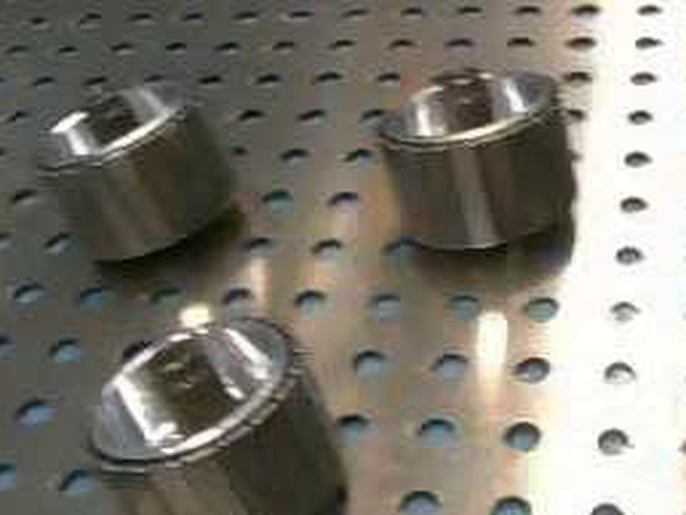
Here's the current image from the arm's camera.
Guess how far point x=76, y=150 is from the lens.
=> I'd estimate 22.8 cm.
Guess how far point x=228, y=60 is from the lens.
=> I'd estimate 28.7 cm.
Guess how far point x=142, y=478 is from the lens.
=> I'd estimate 15.3 cm.
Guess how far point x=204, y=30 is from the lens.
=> I'd estimate 30.1 cm.
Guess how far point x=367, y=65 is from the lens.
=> I'd estimate 27.2 cm.
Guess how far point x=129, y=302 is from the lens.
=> I'd estimate 22.2 cm.
